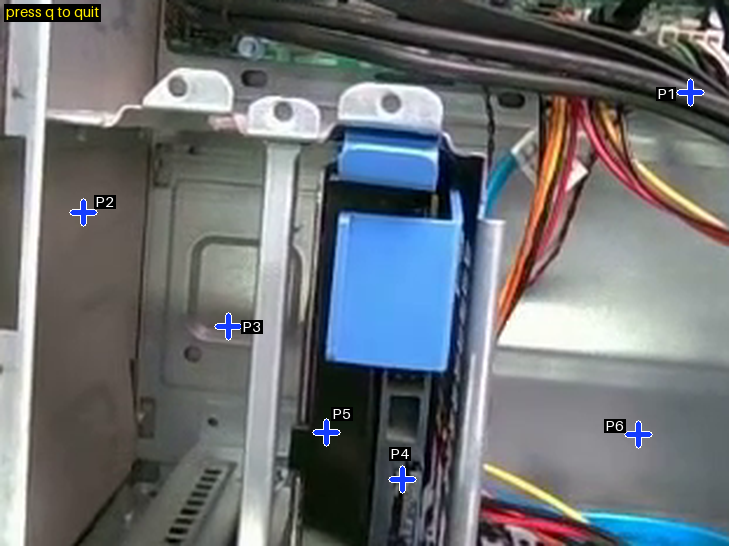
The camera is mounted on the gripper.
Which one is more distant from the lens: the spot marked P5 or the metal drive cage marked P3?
metal drive cage marked P3
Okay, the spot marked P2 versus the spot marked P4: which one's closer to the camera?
spot marked P4
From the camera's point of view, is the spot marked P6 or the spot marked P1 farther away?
spot marked P6
